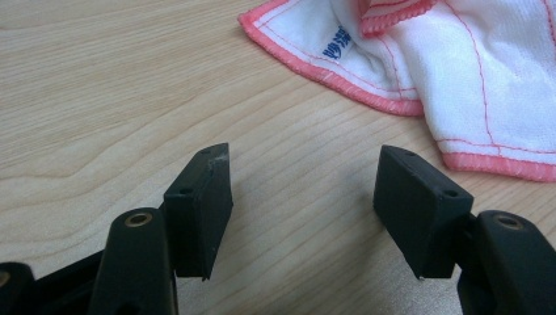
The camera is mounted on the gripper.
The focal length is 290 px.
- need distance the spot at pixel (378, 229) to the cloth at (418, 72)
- 6.8 cm
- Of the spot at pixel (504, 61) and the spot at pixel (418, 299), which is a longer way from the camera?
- It would be the spot at pixel (504, 61).
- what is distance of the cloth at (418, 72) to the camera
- The depth is 12.0 cm.
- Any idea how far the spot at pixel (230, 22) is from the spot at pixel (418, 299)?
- Best guess: 15.5 cm.
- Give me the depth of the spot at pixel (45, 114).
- Estimated at 12.6 cm.
